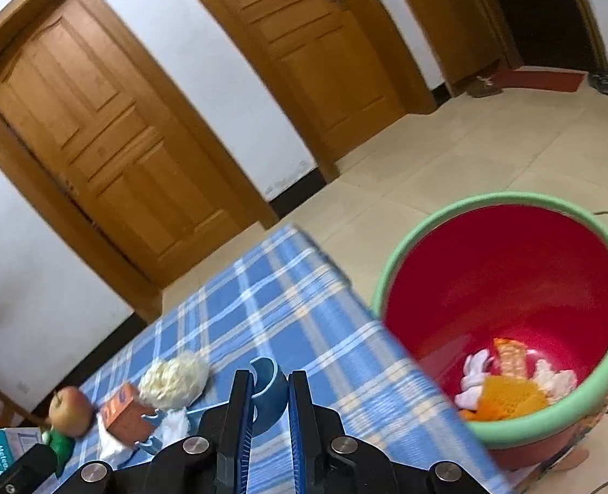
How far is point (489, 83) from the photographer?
1.774 meters

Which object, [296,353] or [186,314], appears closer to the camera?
[296,353]

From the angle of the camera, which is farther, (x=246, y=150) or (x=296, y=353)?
(x=246, y=150)

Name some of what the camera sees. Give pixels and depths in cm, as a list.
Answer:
- small crumpled blue plastic scrap [267,400]: 10.9 cm

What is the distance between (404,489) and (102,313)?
201.4 cm

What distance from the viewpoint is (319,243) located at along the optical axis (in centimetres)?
148.6

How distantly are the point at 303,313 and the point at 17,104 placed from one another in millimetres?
2130

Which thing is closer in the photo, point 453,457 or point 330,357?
point 453,457

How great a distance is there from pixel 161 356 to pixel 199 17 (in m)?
1.662

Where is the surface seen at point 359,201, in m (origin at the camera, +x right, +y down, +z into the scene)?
(0.265, -0.219, 1.580)

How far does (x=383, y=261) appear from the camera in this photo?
1175mm

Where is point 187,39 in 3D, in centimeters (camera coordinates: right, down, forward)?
(-54.0, -106.0, 136.4)

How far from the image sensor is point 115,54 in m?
1.399

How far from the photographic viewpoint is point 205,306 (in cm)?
41.4

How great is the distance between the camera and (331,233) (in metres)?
1.492

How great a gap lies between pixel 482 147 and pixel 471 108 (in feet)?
1.853

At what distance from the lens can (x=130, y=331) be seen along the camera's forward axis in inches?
69.08

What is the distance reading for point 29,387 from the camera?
156.5 cm
